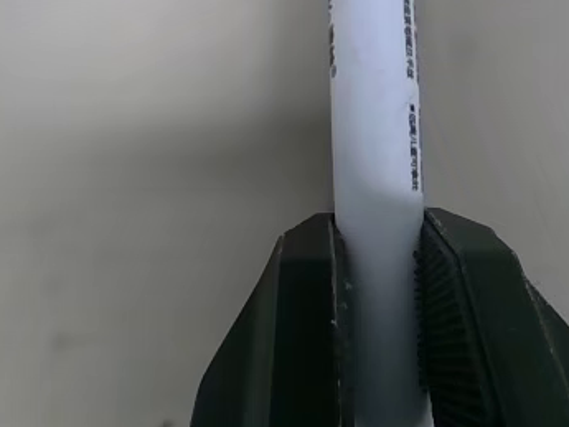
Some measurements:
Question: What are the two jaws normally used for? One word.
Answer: Gripping

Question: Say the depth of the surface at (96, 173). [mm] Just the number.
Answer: 118

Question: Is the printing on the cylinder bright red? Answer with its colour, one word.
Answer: Black

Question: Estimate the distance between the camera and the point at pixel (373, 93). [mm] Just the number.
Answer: 87

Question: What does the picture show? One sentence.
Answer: A dark gripper is holding a white cylindrical object with small black printing on it, above a plain greyish surface.

